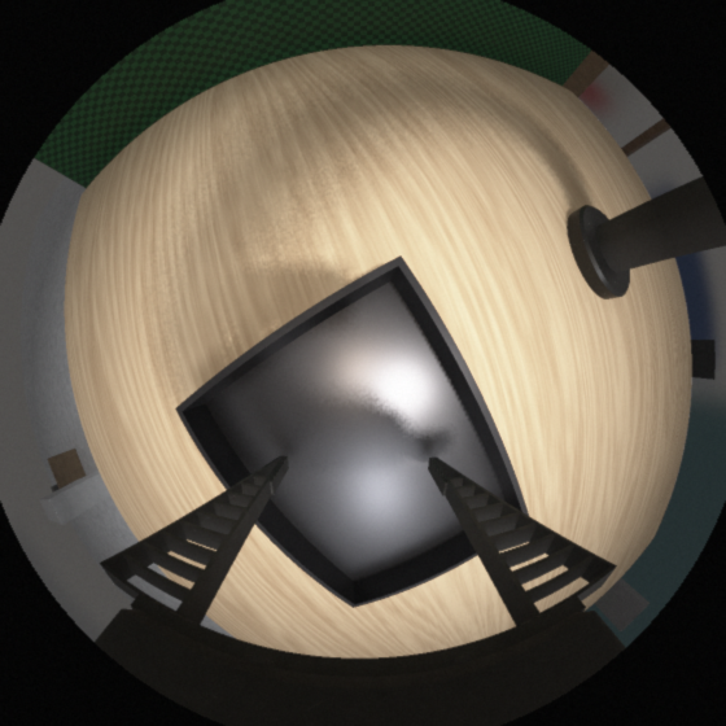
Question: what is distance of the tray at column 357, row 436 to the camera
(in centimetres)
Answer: 13.3 cm

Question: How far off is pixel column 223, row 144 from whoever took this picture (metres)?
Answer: 0.123 m

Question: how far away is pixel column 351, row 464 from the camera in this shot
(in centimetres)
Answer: 13.3 cm

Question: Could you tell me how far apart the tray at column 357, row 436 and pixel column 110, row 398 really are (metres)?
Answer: 0.224 m

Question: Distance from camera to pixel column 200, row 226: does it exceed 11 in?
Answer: nope

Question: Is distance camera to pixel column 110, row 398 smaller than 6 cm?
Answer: nope

